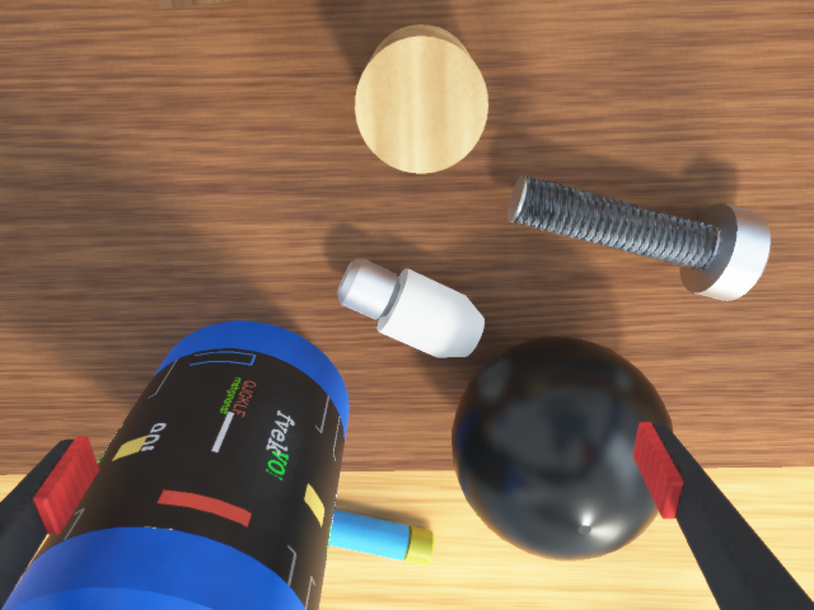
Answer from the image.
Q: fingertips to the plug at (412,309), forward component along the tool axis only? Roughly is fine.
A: 5 cm
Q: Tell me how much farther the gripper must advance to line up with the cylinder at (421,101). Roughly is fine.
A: 3 cm
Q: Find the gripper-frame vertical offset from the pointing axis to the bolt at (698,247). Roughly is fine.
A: 2 cm up
